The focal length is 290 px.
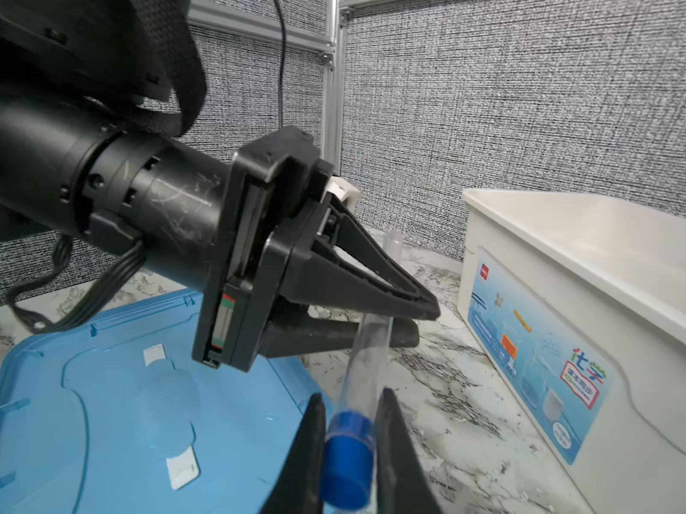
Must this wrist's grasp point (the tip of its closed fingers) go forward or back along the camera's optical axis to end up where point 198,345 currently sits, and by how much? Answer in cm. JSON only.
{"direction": "forward", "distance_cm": 3.7}

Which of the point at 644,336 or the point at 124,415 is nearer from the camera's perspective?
the point at 644,336

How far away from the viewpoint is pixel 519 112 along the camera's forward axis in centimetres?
50.4

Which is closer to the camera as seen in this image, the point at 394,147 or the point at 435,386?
the point at 435,386

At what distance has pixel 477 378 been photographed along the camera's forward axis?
0.338m

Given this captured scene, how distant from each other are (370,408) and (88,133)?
0.141m

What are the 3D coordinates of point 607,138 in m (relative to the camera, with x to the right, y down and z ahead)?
(0.409, -0.173, 0.437)

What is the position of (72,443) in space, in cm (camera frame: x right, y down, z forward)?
(-22.4, 14.4, 24.4)

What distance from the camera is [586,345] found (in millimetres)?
219

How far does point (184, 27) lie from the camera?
3.59 inches

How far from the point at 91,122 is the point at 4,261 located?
499 millimetres

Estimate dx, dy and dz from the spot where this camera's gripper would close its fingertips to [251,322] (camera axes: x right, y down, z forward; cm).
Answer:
(-3.6, -2.2, 2.3)

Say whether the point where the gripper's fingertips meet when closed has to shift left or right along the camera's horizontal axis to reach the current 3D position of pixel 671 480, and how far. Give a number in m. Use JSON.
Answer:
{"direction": "right", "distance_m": 0.196}

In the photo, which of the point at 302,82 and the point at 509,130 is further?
the point at 302,82

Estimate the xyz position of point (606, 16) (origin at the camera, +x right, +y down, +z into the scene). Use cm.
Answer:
(37.7, -32.2, 40.0)

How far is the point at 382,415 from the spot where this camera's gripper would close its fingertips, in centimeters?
1.9

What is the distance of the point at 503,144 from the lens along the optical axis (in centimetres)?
53.5

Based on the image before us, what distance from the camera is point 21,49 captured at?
95 millimetres

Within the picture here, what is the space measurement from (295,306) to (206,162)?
0.234 feet

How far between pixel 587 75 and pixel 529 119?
8.8 centimetres

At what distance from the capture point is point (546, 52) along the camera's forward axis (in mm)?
455

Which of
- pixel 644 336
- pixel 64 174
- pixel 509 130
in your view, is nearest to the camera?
pixel 64 174

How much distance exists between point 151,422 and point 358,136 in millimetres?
692

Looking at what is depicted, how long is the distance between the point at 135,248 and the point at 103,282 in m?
0.015

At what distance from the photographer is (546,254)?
238 millimetres

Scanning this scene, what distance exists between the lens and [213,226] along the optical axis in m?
0.113

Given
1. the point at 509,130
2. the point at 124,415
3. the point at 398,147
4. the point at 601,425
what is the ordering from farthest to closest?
the point at 398,147 > the point at 509,130 > the point at 124,415 > the point at 601,425
